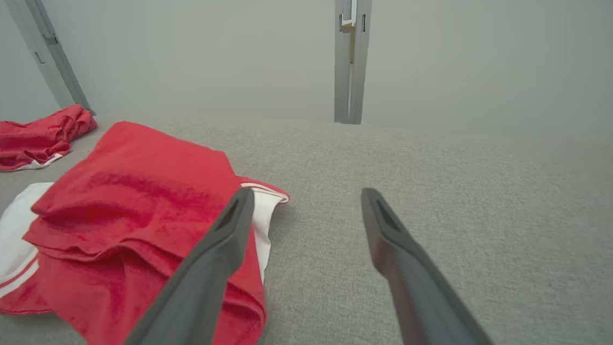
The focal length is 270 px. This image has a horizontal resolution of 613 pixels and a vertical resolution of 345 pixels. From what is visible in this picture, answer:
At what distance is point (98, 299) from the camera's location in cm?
17.0

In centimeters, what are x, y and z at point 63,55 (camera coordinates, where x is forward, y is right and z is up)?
(87.4, -84.6, 41.0)

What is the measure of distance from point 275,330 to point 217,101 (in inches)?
30.20

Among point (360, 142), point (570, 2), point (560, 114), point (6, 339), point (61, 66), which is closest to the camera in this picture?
point (6, 339)

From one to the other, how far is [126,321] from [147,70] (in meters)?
0.881

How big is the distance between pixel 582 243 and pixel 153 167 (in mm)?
364

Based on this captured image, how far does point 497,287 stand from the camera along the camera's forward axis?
0.618 ft

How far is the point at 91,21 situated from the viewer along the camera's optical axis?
783mm

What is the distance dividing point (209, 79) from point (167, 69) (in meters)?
0.149

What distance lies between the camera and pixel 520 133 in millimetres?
642

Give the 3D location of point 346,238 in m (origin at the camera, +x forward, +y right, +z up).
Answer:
(0.227, 0.033, -0.056)

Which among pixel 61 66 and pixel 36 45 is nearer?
pixel 36 45

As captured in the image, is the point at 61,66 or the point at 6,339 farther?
the point at 61,66

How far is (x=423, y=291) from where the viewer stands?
65 mm

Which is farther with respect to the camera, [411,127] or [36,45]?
[36,45]

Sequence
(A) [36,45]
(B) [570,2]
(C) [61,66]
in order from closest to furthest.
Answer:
(B) [570,2] → (A) [36,45] → (C) [61,66]

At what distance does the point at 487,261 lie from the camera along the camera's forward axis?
205 millimetres

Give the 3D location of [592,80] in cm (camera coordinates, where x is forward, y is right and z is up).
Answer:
(54.7, 59.6, 19.2)

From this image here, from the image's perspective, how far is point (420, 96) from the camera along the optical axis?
65.7 centimetres

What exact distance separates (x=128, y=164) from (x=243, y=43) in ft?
1.893

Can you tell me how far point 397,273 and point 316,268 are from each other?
0.141 m

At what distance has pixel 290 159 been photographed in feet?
1.088

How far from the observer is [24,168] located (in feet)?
1.159
